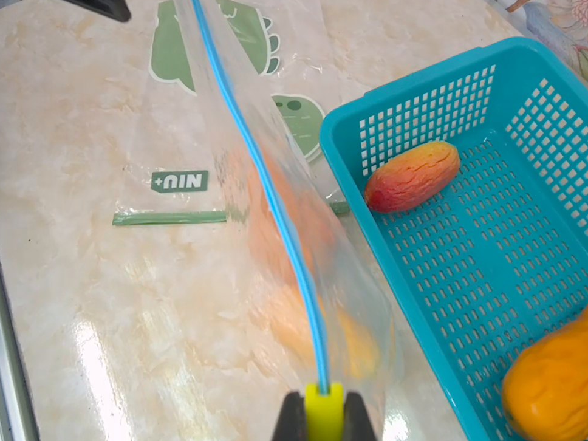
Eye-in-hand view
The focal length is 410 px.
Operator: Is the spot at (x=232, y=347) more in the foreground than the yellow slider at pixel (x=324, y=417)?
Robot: Nope.
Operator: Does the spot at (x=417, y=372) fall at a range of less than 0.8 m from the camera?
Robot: Yep.
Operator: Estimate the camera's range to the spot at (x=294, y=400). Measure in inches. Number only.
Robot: 3.6
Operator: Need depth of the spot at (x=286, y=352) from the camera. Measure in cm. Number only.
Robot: 41.0
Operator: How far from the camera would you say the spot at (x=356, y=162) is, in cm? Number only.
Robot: 43.3
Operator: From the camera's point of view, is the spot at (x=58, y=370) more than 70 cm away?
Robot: Nope.
